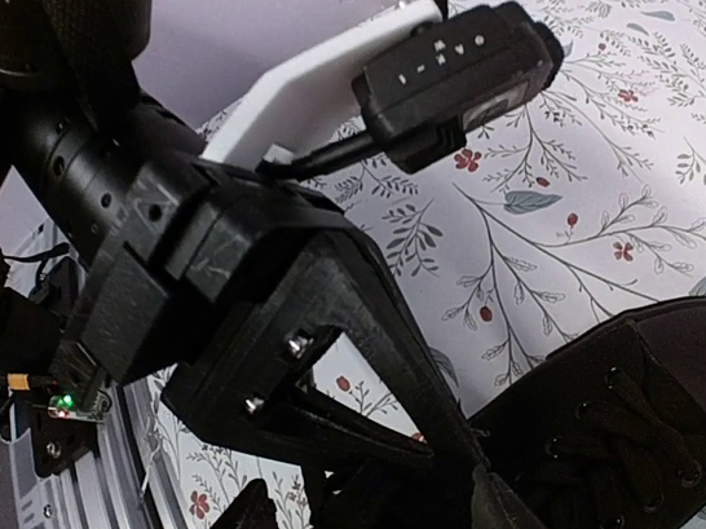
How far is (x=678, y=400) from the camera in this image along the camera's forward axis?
4.61 inches

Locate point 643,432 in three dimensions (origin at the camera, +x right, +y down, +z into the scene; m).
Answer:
(0.095, 0.055, 0.115)

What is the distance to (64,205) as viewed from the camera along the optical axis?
0.114 meters

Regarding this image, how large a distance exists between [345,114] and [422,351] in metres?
0.067

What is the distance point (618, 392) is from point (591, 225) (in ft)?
0.353

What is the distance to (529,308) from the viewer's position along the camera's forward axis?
0.198 meters

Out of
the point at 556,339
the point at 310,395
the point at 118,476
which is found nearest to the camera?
the point at 310,395

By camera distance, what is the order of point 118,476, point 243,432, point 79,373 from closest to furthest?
point 79,373, point 243,432, point 118,476

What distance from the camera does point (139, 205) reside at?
0.076 meters

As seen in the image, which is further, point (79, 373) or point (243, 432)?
point (243, 432)

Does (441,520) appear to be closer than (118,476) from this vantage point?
Yes

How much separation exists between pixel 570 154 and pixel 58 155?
0.253 meters

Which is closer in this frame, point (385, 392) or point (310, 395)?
point (310, 395)

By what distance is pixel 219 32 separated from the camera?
411 mm

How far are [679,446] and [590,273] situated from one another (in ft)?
0.347

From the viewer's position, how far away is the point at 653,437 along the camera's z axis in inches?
4.43

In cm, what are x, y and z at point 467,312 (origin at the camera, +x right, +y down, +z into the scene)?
(5.6, 2.3, 20.9)

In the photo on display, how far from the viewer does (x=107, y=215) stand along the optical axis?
10.8 cm

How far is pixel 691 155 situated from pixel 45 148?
313 millimetres

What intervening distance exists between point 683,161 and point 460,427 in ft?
0.714

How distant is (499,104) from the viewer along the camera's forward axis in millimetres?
106

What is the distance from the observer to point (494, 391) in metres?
0.184

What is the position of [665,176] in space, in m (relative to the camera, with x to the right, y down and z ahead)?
(0.177, -0.051, 0.204)
